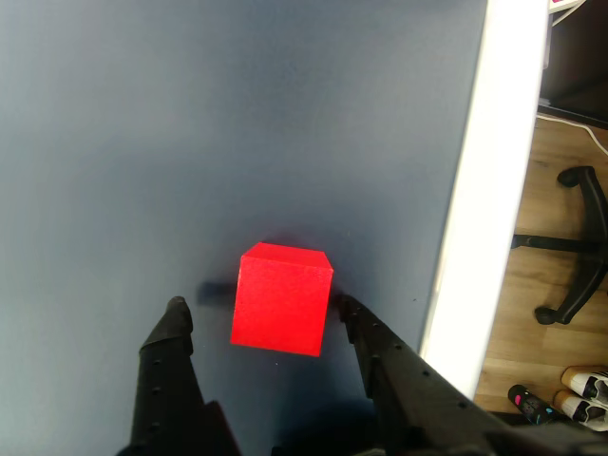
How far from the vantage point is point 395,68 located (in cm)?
12.4

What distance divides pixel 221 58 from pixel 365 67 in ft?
0.25

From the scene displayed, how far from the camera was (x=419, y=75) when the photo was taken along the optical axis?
125 mm

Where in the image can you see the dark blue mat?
(237,114)

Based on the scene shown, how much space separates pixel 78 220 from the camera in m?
0.12

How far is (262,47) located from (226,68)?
22mm

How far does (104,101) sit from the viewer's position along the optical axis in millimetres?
120

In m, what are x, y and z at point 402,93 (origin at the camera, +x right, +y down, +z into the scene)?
(0.056, -0.072, 0.125)

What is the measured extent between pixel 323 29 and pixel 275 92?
41 millimetres

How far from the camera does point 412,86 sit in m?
0.12

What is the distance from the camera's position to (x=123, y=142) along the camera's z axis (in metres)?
0.12

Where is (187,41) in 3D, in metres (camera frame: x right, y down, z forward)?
(-0.056, -0.096, 0.119)

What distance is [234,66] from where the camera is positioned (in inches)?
4.75

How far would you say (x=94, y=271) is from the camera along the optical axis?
12.7cm
